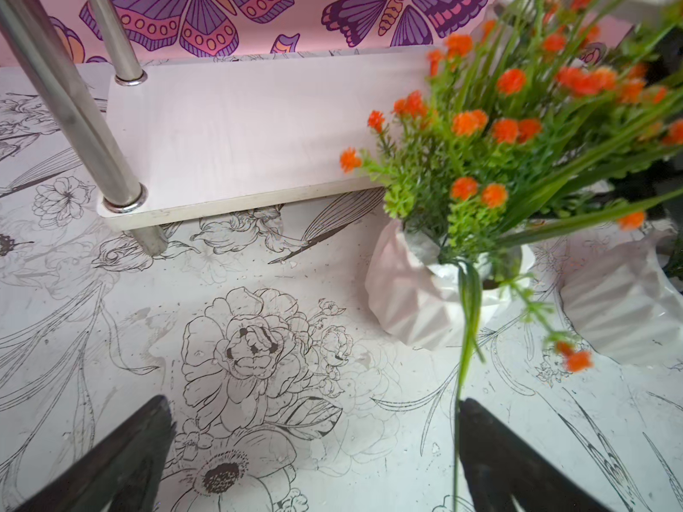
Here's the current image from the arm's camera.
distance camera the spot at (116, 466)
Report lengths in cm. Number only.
6.3
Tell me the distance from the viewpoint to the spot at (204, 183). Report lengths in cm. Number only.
22.8
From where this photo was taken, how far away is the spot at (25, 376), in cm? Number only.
19.2
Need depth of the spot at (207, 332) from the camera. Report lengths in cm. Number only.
23.3
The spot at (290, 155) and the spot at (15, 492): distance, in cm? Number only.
29.1
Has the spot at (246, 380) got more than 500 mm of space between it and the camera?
No.
